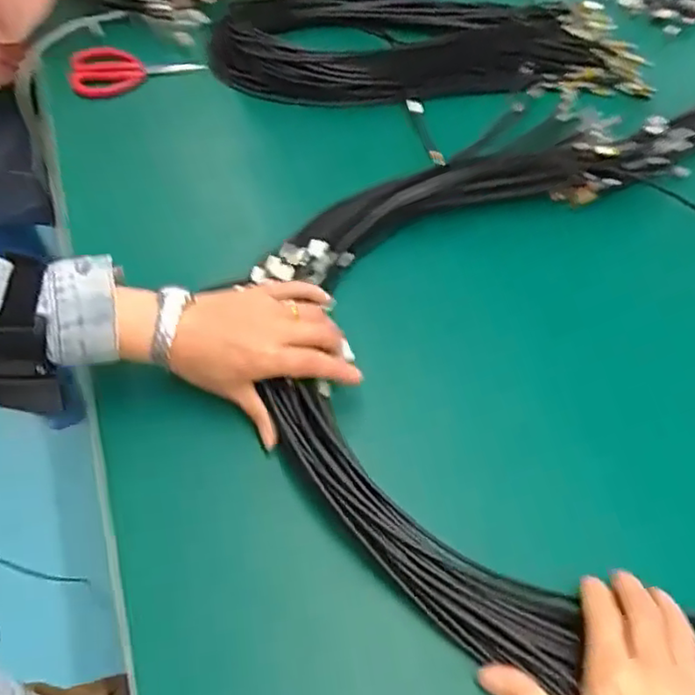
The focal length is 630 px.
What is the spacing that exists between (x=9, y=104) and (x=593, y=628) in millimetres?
892

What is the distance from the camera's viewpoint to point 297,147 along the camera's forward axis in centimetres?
80.9

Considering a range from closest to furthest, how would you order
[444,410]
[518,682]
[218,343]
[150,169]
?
[518,682] < [218,343] < [444,410] < [150,169]

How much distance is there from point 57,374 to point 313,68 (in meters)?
0.446

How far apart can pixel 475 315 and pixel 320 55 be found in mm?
343

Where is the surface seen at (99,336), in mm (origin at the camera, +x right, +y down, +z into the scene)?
(-165, -7, 423)

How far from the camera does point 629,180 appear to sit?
2.023 feet

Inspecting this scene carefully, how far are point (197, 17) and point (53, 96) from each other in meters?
0.217

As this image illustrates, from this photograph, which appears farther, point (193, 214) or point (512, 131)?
point (193, 214)

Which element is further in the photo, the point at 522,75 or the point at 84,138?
the point at 84,138

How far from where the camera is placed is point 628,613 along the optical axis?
36.0 cm

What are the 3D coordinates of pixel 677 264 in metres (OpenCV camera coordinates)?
(0.295, -0.074, 0.560)

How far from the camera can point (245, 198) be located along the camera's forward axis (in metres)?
0.906

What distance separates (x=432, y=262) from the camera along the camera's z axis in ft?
1.871

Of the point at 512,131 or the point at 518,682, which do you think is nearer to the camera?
the point at 518,682

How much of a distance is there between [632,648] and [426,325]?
0.315m

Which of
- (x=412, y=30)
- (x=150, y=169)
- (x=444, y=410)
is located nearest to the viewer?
(x=444, y=410)

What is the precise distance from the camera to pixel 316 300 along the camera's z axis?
478mm

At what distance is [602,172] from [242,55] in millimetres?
408

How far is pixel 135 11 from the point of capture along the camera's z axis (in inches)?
31.38

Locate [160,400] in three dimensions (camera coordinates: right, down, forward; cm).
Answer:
(-13.6, 3.8, 46.1)

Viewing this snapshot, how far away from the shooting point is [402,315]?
583 mm

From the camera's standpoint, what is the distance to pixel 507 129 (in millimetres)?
687
